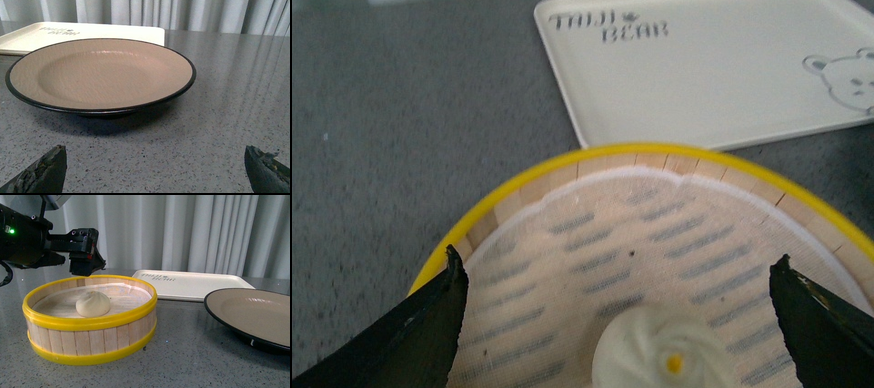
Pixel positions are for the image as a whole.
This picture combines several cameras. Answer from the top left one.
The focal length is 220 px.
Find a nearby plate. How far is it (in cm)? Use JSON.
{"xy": [100, 73], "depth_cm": 31.3}
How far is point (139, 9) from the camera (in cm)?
66.2
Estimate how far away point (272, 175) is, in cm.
8.1
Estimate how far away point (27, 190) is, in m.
0.071
